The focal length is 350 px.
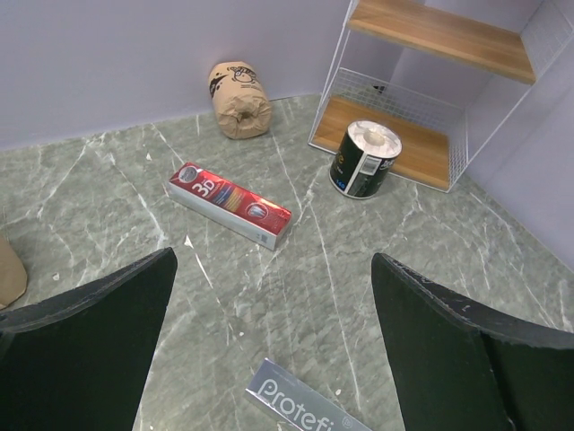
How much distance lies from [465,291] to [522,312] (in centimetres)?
9.6

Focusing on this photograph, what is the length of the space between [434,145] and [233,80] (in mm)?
460

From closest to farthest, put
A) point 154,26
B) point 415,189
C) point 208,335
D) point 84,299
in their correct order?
1. point 84,299
2. point 208,335
3. point 154,26
4. point 415,189

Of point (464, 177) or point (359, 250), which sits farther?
point (464, 177)

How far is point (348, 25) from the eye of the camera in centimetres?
53.6

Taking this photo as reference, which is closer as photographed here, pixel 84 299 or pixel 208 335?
pixel 84 299

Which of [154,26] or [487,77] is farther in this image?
[487,77]

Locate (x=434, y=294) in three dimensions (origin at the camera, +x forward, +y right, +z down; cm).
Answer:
(9.7, 4.1, 2.1)

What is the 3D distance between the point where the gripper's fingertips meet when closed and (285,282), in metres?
0.378

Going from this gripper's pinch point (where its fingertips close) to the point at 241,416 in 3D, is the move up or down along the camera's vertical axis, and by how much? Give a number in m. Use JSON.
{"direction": "down", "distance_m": 0.212}

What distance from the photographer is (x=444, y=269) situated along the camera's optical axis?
58.6 cm

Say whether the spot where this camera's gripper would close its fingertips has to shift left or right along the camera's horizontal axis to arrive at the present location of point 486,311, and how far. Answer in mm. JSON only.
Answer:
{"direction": "right", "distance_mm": 55}

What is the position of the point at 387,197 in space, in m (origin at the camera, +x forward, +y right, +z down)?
(0.668, 0.192, -0.039)

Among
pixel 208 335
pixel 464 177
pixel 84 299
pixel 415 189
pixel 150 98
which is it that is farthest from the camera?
pixel 464 177

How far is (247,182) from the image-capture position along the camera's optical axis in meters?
0.626

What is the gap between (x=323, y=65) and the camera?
0.809 m

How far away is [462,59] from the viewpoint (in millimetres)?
517

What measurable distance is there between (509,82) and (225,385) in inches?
28.91

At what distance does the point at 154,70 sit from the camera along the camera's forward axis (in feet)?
2.027

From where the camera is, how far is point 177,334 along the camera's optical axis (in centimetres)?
44.5

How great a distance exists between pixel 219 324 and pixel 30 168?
40.5 cm

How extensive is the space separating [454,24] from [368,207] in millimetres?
347

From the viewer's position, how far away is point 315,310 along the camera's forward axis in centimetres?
50.0

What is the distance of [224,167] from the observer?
25.18 inches

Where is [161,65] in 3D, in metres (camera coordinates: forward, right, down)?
(0.618, -0.220, -0.269)

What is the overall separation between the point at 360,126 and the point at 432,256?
0.256 meters

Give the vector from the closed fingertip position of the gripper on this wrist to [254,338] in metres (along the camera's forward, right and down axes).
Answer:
(0.311, -0.036, 0.140)
